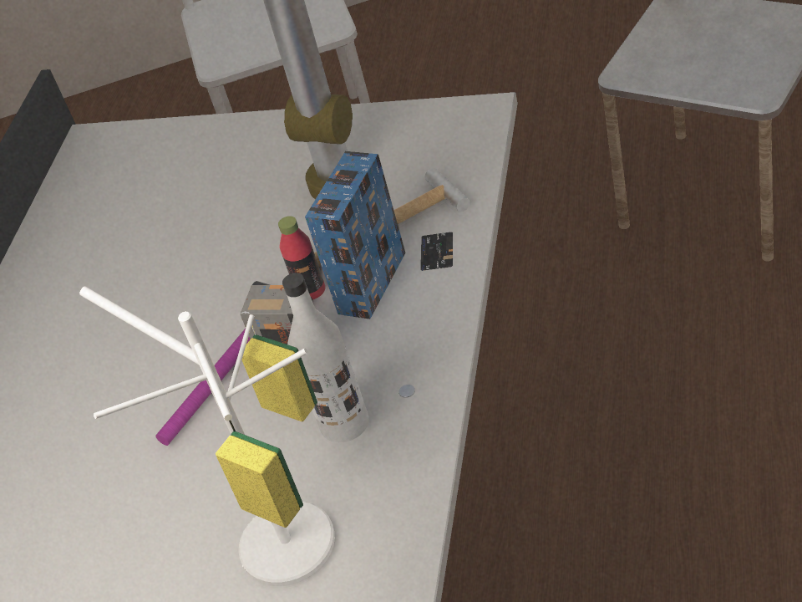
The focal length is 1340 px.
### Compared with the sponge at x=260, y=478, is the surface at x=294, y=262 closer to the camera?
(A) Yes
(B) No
(B) No

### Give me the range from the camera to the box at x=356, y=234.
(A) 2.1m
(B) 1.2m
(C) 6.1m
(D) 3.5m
(A) 2.1m

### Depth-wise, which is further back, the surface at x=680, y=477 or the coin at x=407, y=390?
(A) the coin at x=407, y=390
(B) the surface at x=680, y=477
(B) the surface at x=680, y=477

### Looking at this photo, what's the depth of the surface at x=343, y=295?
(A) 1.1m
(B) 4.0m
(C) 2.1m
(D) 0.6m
(C) 2.1m

